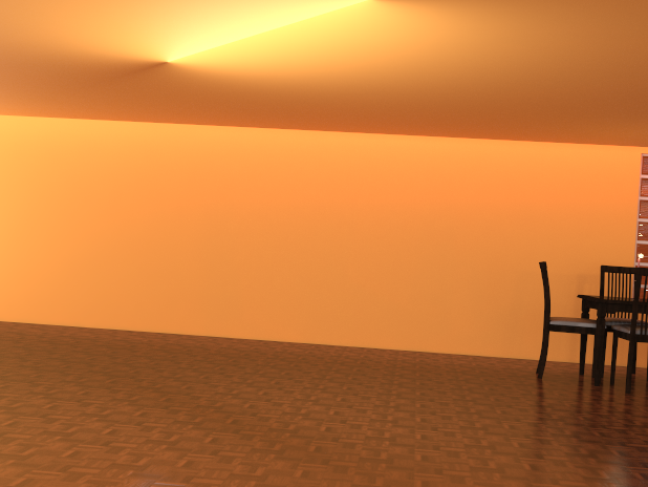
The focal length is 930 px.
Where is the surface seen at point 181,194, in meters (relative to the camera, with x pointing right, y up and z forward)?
(-1.20, 0.41, 7.84)

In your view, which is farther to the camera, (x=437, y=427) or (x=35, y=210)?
(x=35, y=210)

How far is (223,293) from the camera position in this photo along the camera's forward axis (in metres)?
7.80

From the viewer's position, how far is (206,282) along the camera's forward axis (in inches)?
308

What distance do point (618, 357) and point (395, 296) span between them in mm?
1849

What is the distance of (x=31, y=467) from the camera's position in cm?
311

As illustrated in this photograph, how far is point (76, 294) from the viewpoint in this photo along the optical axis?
26.0 feet

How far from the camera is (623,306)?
6.11 metres

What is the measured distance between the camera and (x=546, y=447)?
398 cm

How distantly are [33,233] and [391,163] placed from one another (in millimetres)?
3118

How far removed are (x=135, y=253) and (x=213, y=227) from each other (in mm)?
704

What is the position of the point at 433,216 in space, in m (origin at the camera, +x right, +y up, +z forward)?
(0.90, 0.22, 7.63)

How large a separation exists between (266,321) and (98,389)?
10.1 feet

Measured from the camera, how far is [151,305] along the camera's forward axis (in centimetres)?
786

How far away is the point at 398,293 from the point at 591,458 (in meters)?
3.89

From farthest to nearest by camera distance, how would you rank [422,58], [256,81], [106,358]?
[106,358] → [256,81] → [422,58]

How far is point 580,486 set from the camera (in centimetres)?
332

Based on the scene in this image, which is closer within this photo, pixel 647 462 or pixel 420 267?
pixel 647 462

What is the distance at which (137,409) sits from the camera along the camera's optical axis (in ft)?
14.0

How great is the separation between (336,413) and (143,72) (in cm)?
220

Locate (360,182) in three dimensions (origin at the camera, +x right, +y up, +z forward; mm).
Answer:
(299, 507, 7697)

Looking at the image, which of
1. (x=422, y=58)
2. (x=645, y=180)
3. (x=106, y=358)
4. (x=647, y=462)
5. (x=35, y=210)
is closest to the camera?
(x=647, y=462)

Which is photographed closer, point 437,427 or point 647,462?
point 647,462
